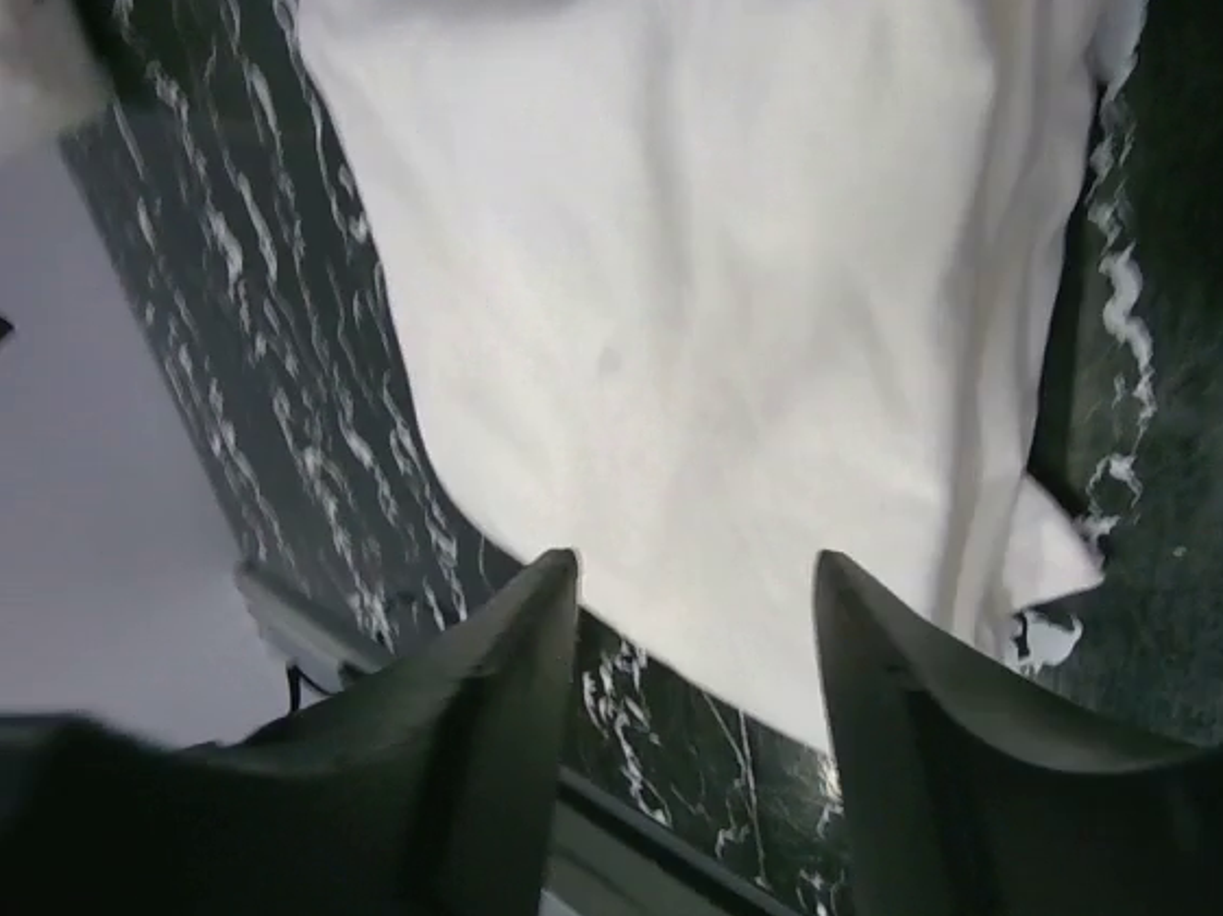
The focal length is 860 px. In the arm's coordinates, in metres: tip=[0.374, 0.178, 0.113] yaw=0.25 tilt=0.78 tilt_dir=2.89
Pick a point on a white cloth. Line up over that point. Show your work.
White cloth: at (722, 190)
Where the gripper would land: (894, 425)
Error right in the picture ≈ -0.064 m
Error up in the picture ≈ 0.041 m
Picture right, in the arm's axes = (cos(yaw), sin(yaw)) = (cos(0.25), sin(0.25)) = (0.969, 0.247)
Picture up, in the arm's axes = (-sin(yaw), cos(yaw)) = (-0.247, 0.969)
Move = error right · picture right + error up · picture up = -0.064 · (0.969, 0.247) + 0.041 · (-0.247, 0.969) = (-0.072, 0.024) m
New position = tip + move = (0.374, 0.178) + (-0.072, 0.024) = (0.302, 0.202) m
Length of the move = √((-0.072)² + 0.024²) = 0.076 m
Lined up to begin with (within 0.02 m)? 0.076 ≥ 0.02, so no
